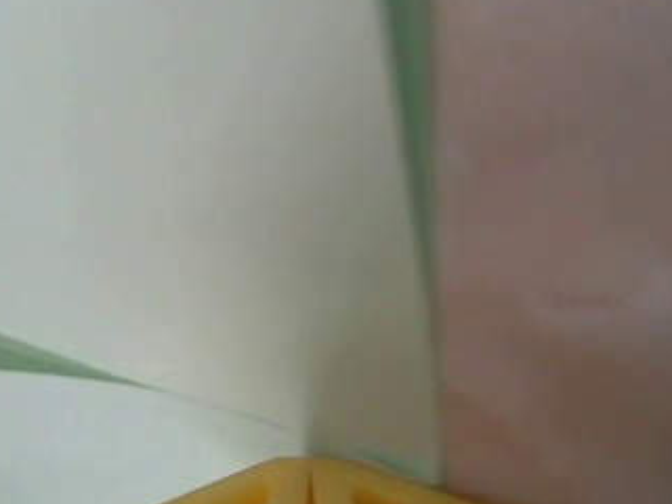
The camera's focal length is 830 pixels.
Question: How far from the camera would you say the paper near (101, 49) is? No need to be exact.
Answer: Roughly 9cm.

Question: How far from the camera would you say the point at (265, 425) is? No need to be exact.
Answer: Roughly 9cm.

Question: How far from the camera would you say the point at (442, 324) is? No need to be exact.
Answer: Roughly 7cm.

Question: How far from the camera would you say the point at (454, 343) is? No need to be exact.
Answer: Roughly 7cm.

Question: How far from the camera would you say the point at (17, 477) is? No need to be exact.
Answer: Roughly 14cm.

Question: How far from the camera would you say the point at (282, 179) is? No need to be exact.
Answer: Roughly 8cm.

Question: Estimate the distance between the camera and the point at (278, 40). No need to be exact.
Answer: Roughly 7cm.

